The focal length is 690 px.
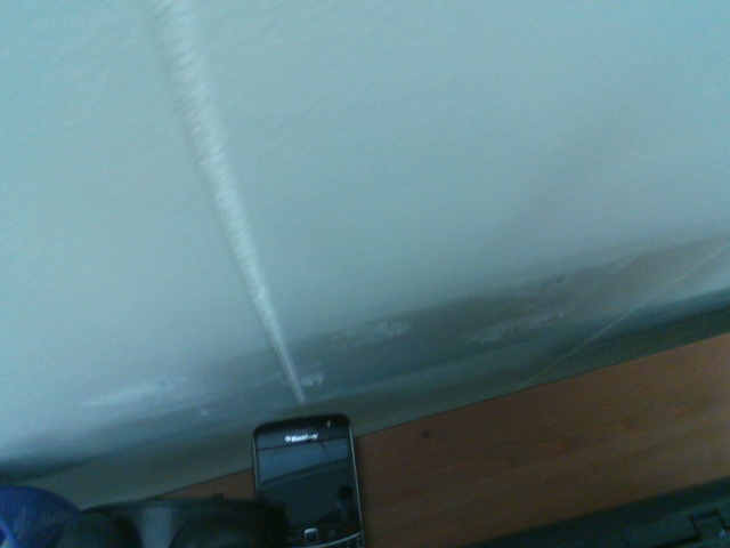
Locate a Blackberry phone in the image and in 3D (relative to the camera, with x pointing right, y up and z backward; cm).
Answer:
(305, 478), at (-3.4, -11.7, -38.6)

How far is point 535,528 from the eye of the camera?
0.394m

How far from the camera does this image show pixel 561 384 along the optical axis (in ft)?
1.402

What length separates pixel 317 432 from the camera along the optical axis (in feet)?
1.299

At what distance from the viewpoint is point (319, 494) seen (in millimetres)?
383

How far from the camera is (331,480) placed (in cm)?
38.7

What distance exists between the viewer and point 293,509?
1.245 ft
